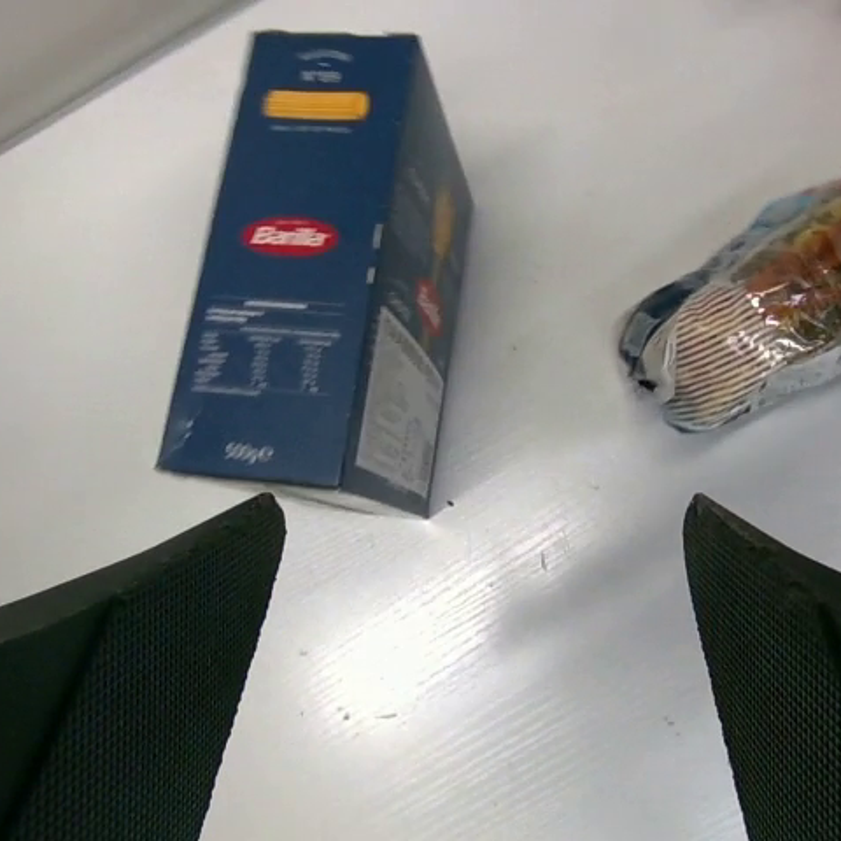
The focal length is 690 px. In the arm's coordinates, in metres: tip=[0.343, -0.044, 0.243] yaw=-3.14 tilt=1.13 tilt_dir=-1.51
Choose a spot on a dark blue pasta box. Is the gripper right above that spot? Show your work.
Dark blue pasta box: pixel (318, 349)
Where the gripper would land: (543, 563)
Error right in the image: about -0.078 m
Error up in the image: about 0.072 m
Image right, in the arm's axes = (cos(yaw), sin(yaw)) = (cos(-3.14), sin(-3.14)) = (-1.000, -0.002)
Image up, in the arm's axes = (-sin(yaw), cos(yaw)) = (0.002, -1.000)
Move = error right * image right + error up * image up = -0.078 * (-1.000, -0.002) + 0.072 * (0.002, -1.000) = (0.078, -0.072) m
Goal = tip + move = (0.343, -0.044) + (0.078, -0.072) = (0.421, -0.116) m
Length of the move = sqrt(0.078^2 + (-0.072)^2) = 0.106 m
Lined up (within 0.02 m)? 0.106 >= 0.02, so no
